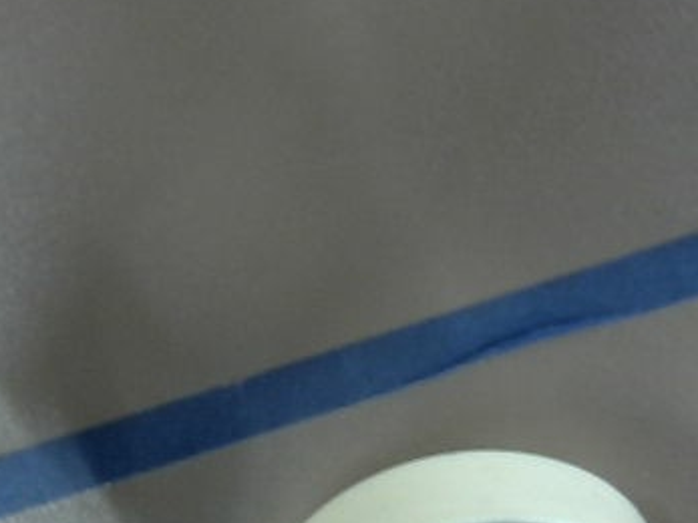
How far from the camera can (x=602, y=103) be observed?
0.380ft

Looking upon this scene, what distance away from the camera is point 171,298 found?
0.125 meters

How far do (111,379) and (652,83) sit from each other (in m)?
0.082

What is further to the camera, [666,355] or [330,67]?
[666,355]

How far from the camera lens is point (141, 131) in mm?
113

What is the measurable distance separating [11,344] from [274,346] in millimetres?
35

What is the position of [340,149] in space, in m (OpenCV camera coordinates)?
(-0.001, -0.014, 0.116)

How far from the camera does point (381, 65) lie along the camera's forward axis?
111 millimetres

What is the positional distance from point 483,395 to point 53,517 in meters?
0.066

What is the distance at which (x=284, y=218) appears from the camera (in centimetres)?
12.0

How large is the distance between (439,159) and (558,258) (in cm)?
2.3

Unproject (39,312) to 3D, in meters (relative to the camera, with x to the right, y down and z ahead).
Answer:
(-0.041, 0.007, 0.125)

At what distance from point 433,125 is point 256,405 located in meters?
0.048

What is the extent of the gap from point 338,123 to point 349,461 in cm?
5.4

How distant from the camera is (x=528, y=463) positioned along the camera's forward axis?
13.8 cm

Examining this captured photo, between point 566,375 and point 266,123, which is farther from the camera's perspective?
point 566,375

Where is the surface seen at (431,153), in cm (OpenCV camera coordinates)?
(1.0, -1.4, 11.7)

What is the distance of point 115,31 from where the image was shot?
0.107m

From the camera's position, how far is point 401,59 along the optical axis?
4.38 inches

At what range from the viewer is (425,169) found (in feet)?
0.389

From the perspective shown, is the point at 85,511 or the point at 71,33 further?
the point at 85,511
